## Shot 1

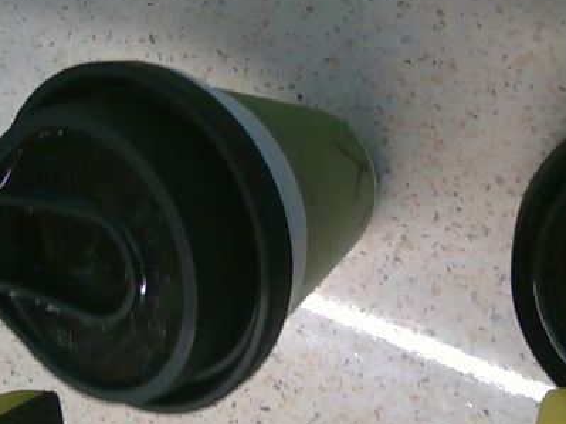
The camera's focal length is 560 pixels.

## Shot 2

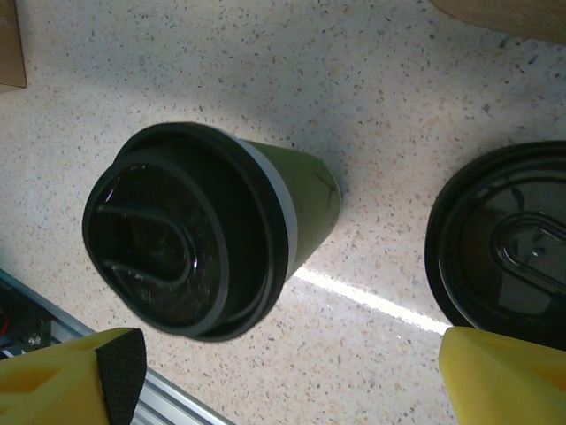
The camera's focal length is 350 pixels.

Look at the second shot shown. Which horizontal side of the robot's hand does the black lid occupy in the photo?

left

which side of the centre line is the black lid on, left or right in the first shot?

left

